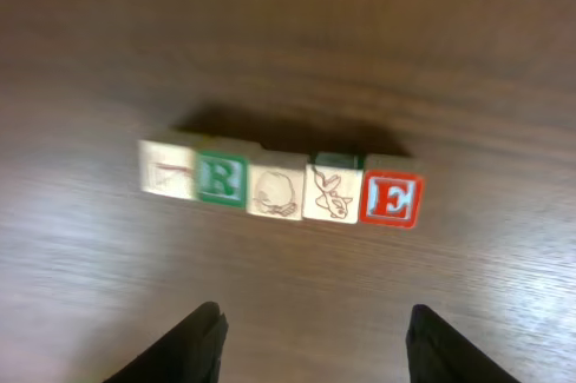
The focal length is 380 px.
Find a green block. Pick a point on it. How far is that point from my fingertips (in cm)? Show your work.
Where the fingertips would meet: pixel (312, 323), depth ≈ 9.5 cm
Green block: pixel (220, 167), depth ≈ 20.8 cm
Forward = object depth - fingertip depth = 20.8 - 9.5 = 11.3 cm
Right of the fingertips ≈ -5.0 cm
Down from the fingertips ≈ -4.3 cm
Distance = √(forward² + right² + down²) = √(11.3² + (-5.0)² + (-4.3)²) = 13.1 cm
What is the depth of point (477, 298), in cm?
24.7
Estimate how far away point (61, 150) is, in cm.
25.3
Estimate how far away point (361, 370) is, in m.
0.280
